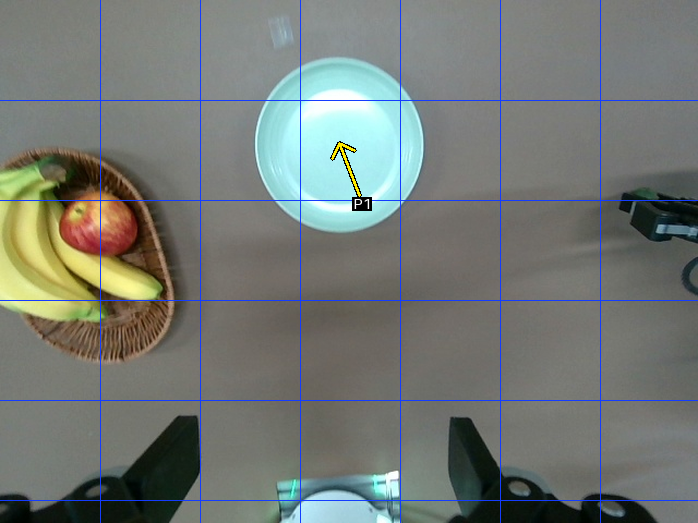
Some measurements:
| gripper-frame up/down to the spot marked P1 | up 18.0 cm |
